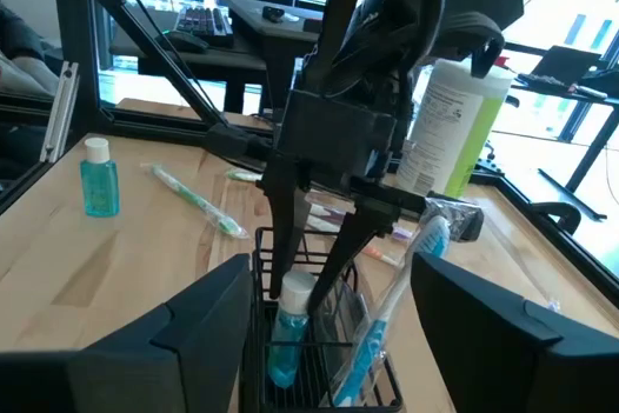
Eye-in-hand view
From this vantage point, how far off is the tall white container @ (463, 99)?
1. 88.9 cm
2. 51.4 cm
2

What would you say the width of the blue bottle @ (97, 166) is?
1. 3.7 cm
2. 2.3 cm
1

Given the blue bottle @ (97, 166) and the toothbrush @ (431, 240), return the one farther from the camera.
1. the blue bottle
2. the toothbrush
1

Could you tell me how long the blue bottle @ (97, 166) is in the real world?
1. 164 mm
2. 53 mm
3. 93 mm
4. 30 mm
3

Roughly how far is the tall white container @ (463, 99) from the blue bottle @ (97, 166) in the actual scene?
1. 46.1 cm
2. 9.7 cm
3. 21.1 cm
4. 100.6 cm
1

